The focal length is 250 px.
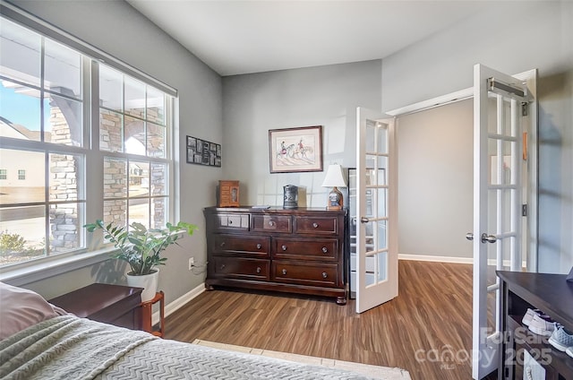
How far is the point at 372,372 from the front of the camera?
1620mm

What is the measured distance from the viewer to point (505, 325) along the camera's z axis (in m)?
1.32

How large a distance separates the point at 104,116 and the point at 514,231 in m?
3.05

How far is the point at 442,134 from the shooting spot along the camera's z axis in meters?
3.98

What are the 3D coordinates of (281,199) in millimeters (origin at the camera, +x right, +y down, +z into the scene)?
(-65, 123, 3242)

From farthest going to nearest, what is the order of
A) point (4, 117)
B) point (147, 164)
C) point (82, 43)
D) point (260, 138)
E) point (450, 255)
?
point (450, 255) → point (260, 138) → point (147, 164) → point (82, 43) → point (4, 117)

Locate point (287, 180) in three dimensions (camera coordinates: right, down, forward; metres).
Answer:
(0.02, -0.12, 3.23)

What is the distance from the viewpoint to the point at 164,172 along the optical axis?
8.22 ft

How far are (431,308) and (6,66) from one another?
3674 millimetres

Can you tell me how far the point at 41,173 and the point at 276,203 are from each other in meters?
2.23

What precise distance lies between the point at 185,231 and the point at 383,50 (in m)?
2.91

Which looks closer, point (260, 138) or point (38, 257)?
point (38, 257)

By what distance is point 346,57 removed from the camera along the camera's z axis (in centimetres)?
291

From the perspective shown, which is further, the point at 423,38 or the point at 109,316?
the point at 423,38

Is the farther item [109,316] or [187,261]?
[187,261]

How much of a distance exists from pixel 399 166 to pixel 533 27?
2659 mm

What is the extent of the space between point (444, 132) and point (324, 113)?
2.22 metres

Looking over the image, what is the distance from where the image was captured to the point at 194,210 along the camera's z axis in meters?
2.81

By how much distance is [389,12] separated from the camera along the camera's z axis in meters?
2.10

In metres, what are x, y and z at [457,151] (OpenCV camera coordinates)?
(2.70, -0.60, 3.91)

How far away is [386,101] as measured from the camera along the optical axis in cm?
292

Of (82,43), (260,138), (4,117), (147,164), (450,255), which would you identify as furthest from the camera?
(450,255)

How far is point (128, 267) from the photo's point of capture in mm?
2018
